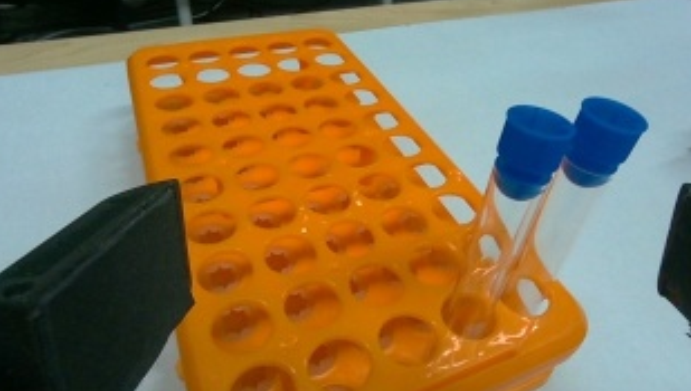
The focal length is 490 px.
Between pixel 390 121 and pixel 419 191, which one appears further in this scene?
pixel 390 121

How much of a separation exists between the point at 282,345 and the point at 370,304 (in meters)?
0.031

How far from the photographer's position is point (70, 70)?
35.3 cm

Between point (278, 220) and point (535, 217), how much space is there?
0.326ft

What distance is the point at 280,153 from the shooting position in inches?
8.49

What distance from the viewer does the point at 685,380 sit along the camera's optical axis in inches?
7.62

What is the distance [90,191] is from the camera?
261 millimetres

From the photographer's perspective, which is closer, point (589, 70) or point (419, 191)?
point (419, 191)

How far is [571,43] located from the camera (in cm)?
44.2

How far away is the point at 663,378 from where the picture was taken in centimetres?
19.4

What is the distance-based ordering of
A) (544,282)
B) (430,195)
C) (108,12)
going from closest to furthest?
(544,282) < (430,195) < (108,12)

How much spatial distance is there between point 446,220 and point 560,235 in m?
0.055

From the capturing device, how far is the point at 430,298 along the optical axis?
161mm

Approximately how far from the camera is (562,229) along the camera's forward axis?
0.138 metres

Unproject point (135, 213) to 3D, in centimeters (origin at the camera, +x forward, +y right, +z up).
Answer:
(7.5, -3.1, -0.3)

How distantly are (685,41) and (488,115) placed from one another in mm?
294

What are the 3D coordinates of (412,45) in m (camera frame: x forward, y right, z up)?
(0.416, 0.059, 0.130)

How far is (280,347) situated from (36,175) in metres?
0.198

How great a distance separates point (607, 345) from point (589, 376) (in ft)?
0.065

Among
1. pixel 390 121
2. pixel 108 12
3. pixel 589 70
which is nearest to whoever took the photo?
pixel 390 121

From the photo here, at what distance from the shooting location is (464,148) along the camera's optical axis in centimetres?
30.7

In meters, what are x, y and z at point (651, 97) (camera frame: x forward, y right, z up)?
(0.374, 0.249, 0.080)

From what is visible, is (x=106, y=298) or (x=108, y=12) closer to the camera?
(x=106, y=298)
